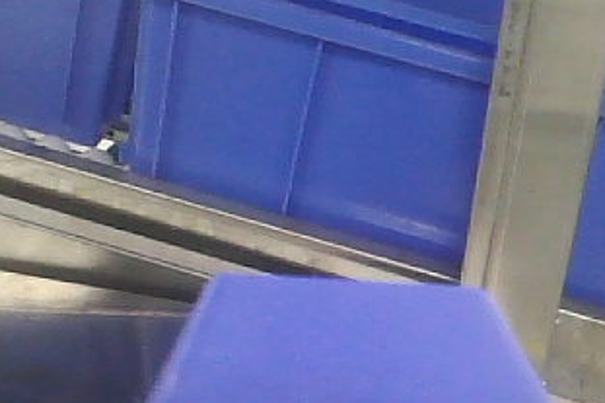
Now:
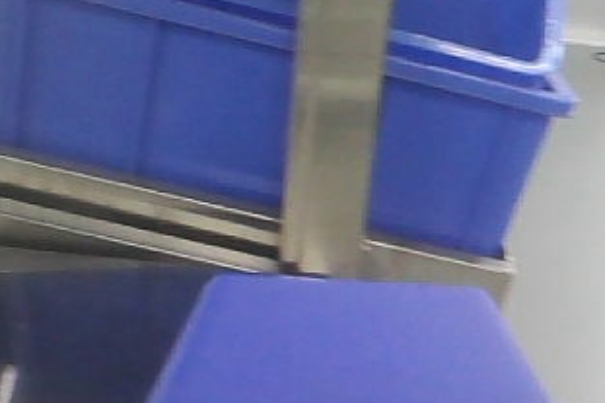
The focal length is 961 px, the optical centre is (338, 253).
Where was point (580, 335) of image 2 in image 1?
out of view
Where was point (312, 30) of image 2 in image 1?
[514, 56]
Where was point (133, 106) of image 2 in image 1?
[290, 137]
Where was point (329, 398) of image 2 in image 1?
moved
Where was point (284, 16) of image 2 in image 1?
[475, 40]
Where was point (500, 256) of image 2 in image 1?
out of view
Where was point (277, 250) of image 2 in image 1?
hidden
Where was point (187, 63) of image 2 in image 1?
[355, 91]
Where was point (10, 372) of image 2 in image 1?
out of view
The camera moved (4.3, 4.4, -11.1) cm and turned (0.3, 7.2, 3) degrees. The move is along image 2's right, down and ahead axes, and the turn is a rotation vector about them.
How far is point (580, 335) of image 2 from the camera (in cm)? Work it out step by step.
Match in image 1: out of view, so can't triangulate
Depth by eye: about 223.8 cm
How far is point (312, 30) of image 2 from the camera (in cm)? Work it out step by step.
Match in image 1: (514, 56)
Lens distortion: small
Without the rotation = (514, 56) rotated by (-0.3, -7.2, -3) degrees = (381, 58)
Parallax in x = 381 - 312 = 69 px
Pixels from centre = 381 - 338 = 43 px
Depth = (focal length * move right - pixels from centre * move ahead) / parallax = (961 * 4.3 - 43 * (-11.1)) / 69 = (4132.3 - (-477.3)) / 69 = 4609.6 / 69 = 66.8 cm
